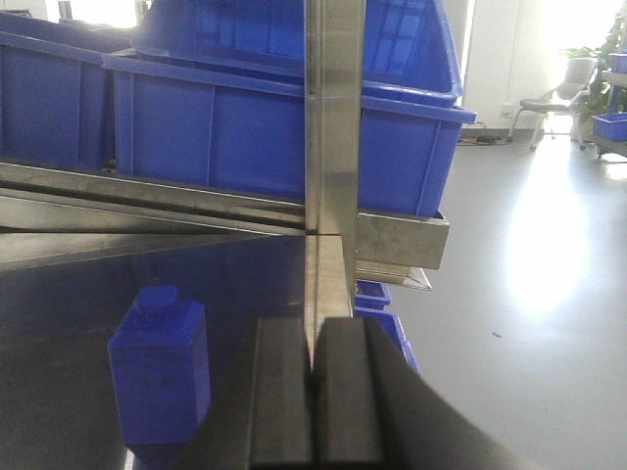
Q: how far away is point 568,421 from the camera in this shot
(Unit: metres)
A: That's 1.232 m.
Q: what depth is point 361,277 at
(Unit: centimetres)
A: It's roughly 67.1 cm from the lens.
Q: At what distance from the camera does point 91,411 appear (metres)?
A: Around 0.309 m.
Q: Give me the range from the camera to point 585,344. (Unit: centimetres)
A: About 153.5 cm.
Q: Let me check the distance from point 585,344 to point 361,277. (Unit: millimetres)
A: Roughly 1205 mm in a straight line.
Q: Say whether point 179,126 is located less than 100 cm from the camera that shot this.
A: yes
